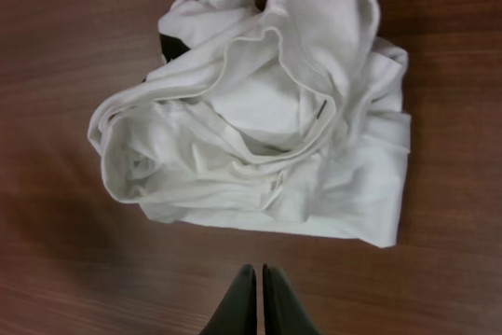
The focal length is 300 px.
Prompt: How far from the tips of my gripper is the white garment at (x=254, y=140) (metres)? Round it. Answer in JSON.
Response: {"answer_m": 0.13}

